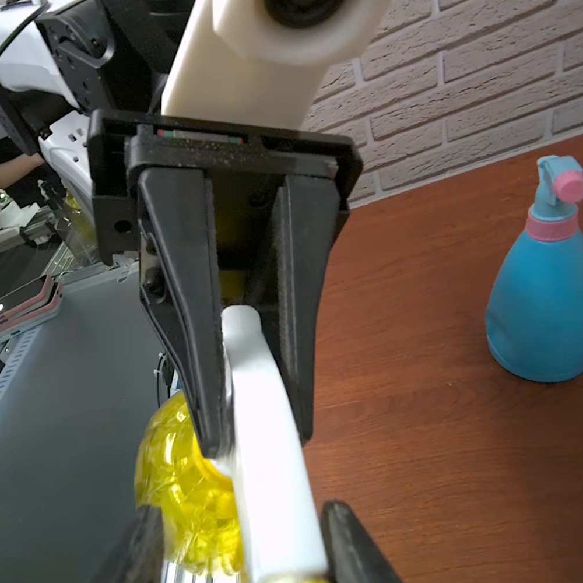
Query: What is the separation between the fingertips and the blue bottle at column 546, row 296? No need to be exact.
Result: ~33 centimetres
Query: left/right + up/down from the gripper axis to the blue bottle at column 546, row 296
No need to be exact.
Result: 24 centimetres to the right / 5 centimetres down
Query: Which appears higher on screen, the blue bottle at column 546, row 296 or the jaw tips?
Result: the blue bottle at column 546, row 296
